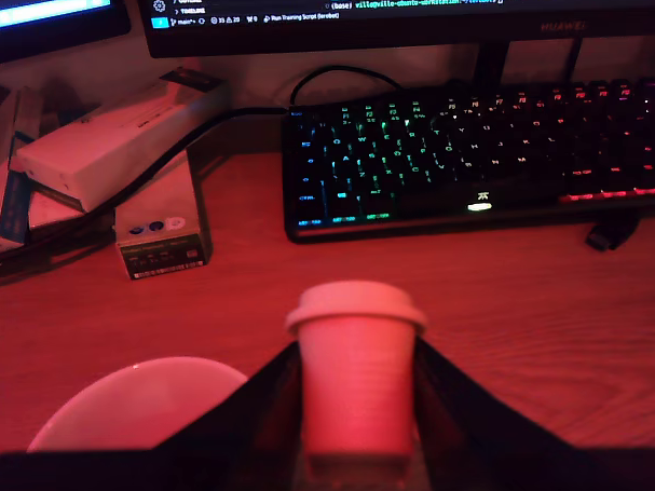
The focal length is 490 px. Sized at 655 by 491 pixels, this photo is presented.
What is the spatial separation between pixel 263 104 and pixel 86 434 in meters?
0.402

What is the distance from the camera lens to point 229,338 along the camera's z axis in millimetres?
289

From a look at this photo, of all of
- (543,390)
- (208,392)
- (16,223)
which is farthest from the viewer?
(16,223)

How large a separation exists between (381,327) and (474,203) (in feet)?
0.849

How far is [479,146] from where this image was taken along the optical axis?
380 millimetres

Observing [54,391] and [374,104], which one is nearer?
[54,391]

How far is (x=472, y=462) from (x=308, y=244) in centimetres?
27.2

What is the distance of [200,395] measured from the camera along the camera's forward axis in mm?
187

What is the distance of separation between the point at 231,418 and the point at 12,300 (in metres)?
0.290

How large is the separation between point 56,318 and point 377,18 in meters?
0.301

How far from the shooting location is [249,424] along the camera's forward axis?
0.292 ft

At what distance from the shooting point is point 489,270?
1.071ft

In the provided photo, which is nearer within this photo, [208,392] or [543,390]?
[208,392]

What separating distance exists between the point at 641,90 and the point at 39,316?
503 mm

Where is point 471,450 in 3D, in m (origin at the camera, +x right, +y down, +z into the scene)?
(0.024, 0.034, 0.083)

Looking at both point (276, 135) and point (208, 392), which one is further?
point (276, 135)

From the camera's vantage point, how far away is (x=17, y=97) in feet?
1.237

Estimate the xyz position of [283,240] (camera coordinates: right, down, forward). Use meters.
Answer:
(-0.032, -0.004, 0.355)

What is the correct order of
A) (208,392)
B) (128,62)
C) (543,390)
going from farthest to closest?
1. (128,62)
2. (543,390)
3. (208,392)

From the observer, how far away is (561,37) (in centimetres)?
39.5

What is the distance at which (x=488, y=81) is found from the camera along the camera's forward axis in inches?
18.87

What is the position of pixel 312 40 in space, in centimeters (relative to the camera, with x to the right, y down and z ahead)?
(-1.1, -15.4, 36.9)

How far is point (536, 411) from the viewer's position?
25.0 cm
